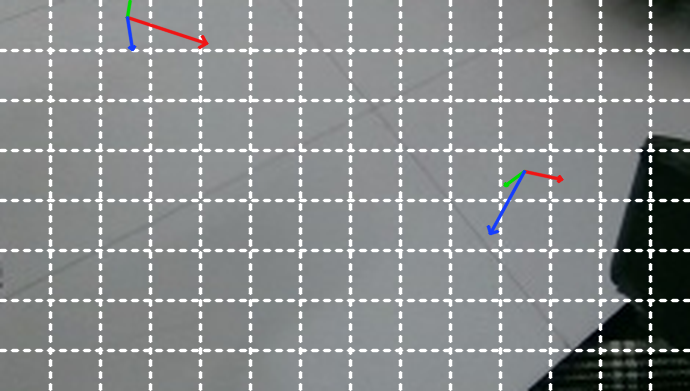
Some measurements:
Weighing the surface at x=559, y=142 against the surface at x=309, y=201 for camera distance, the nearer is the surface at x=309, y=201.
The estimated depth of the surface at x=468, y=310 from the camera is 21.4 cm.
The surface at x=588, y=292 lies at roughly 23.3 cm from the camera.
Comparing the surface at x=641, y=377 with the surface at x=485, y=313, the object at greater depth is the surface at x=641, y=377.
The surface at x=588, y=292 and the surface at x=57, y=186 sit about 18.2 cm from each other.
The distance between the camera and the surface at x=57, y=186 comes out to 18.9 cm.
